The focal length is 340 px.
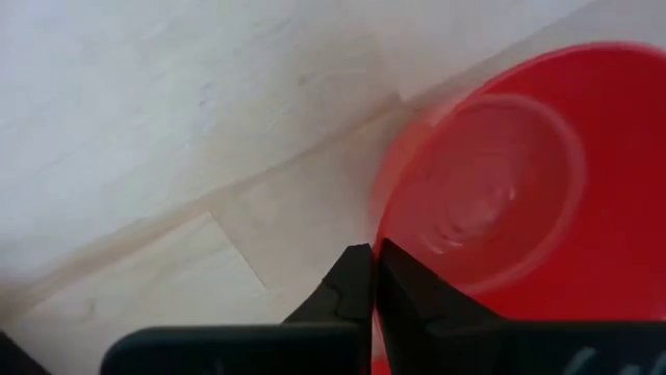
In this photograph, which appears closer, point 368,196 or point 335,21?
point 335,21

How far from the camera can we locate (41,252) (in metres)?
0.138

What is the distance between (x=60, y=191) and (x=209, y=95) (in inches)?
2.80

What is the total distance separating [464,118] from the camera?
11.7cm

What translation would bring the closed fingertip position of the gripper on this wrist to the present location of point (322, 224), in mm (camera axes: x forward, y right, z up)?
(31, -16, 5)

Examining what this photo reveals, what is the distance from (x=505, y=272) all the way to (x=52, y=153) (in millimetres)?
181

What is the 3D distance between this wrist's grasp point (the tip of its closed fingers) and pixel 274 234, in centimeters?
4.8

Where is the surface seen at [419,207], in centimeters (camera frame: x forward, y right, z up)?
(12.6, 3.1, -0.6)

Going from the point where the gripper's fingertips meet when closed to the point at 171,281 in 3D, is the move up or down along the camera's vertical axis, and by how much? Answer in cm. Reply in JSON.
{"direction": "down", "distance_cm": 2.1}

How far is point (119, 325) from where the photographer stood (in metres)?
0.153

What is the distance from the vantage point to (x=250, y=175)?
5.20 inches

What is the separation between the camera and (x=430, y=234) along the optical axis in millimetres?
131

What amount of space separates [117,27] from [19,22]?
0.100ft

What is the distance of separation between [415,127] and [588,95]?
0.184 ft

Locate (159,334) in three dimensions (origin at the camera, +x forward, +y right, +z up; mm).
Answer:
(35, -18, -15)

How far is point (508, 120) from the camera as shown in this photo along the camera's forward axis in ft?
0.388

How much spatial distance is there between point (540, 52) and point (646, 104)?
1.46 inches

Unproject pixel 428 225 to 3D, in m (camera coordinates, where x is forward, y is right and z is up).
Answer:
(0.129, 0.035, -0.013)

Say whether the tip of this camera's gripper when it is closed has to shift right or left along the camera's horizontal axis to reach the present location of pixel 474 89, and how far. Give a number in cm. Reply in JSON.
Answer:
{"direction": "right", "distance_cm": 4.1}

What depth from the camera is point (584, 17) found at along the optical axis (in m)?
0.119

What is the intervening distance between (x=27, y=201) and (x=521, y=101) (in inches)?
7.43

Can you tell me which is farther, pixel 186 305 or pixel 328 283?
pixel 186 305

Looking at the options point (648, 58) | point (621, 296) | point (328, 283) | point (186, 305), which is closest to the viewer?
point (328, 283)

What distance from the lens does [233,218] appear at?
0.452 ft

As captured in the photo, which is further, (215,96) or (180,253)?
(180,253)

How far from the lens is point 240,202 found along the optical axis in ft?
0.445

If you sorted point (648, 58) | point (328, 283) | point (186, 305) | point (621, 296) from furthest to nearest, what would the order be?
point (186, 305)
point (621, 296)
point (648, 58)
point (328, 283)
